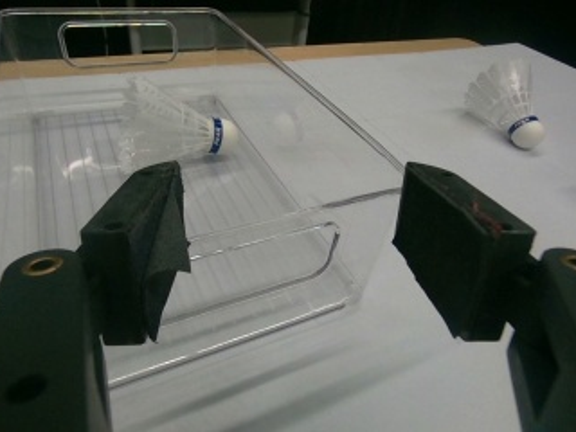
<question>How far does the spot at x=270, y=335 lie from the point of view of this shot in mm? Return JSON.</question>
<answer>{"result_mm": 187}</answer>
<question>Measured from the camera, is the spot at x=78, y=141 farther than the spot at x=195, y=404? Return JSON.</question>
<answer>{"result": true}</answer>
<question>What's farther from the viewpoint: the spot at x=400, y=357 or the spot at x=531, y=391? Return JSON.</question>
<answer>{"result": "spot at x=400, y=357"}</answer>
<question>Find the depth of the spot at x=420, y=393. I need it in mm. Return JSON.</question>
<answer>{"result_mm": 176}</answer>
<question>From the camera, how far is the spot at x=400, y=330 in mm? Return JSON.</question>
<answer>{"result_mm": 200}</answer>
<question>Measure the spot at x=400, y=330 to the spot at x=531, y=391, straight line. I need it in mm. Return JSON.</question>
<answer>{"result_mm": 135}</answer>
